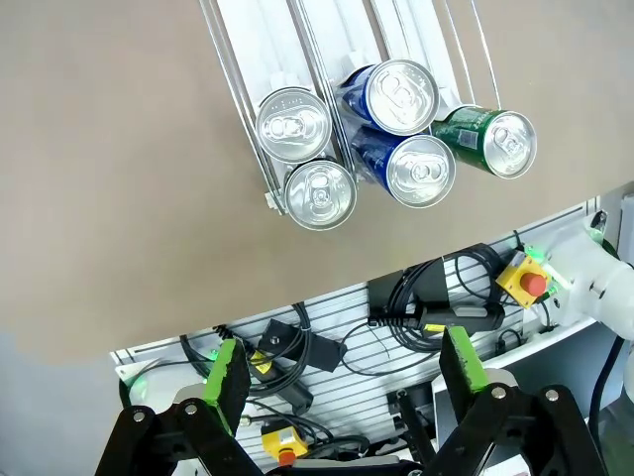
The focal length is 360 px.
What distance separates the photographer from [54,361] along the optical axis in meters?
0.437

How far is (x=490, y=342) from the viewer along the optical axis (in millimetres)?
673

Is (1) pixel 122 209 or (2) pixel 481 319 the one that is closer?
(1) pixel 122 209

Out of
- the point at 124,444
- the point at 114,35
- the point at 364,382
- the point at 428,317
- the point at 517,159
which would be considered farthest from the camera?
the point at 364,382

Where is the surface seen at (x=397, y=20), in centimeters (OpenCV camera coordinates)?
(8.4, -22.7, 31.3)

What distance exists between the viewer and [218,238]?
390mm

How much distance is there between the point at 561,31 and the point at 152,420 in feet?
1.782

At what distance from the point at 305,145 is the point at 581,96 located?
0.405 m

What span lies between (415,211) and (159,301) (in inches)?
12.87

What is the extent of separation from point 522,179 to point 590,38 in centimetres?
24.5

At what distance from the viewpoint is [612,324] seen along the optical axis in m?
0.438

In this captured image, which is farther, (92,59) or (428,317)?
(428,317)

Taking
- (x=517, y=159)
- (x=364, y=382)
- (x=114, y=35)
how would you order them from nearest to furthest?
(x=517, y=159), (x=114, y=35), (x=364, y=382)

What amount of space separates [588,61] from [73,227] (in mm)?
706

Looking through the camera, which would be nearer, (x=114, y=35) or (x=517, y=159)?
(x=517, y=159)

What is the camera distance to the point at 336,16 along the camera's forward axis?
1.009ft

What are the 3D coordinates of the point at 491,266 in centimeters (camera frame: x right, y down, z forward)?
(32.4, 4.4, 60.7)

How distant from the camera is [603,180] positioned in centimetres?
41.1

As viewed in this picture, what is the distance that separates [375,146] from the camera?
0.876 ft

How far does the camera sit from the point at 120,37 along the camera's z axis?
0.294 m

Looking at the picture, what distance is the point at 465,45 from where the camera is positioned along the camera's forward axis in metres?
0.330

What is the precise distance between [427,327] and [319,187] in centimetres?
42.9

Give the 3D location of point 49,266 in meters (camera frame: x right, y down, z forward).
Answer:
(-0.352, 0.032, 0.381)
